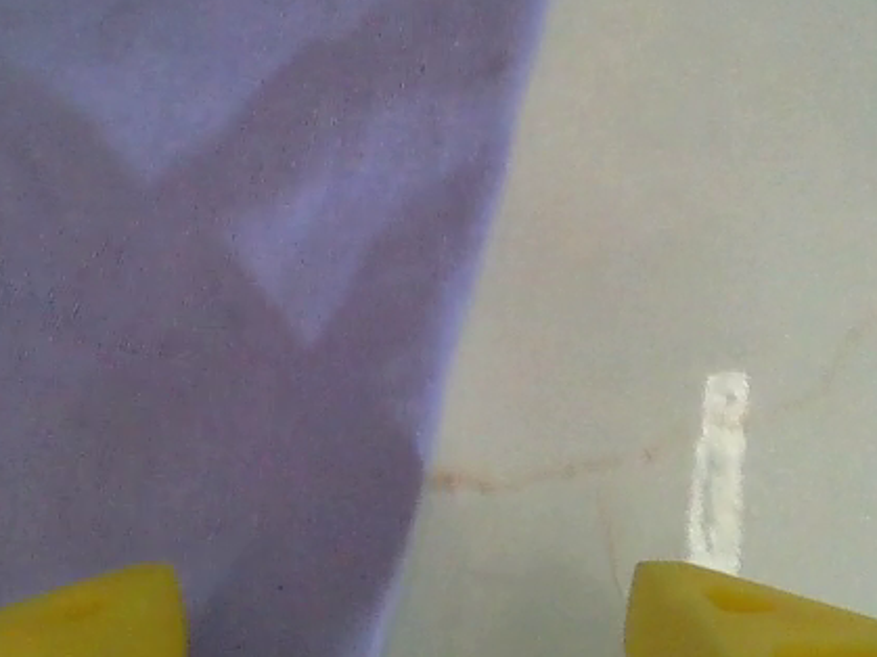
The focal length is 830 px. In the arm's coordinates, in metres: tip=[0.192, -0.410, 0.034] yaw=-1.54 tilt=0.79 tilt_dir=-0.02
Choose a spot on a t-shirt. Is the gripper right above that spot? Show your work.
T-shirt: pixel (36, 218)
Where the gripper would land: (400, 604)
Gap right in the image ≈ -0.053 m
Gap up in the image ≈ 0.054 m
Image right, in the arm's axes = (cos(yaw), sin(yaw)) = (cos(-1.54), sin(-1.54)) = (0.031, -1.000)
Image up, in the arm's axes = (-sin(yaw), cos(yaw)) = (1.000, 0.031)
Move = gap right × image right + gap up × image up = -0.053 × (0.031, -1.000) + 0.054 × (1.000, 0.031) = (0.052, 0.055) m
New position = tip + move = (0.192, -0.410) + (0.052, 0.055) = (0.244, -0.355) m
Distance to move = √(0.052² + 0.055²) = 0.076 m
Lined up (within 0.02 m)? 0.076 ≥ 0.02, so no
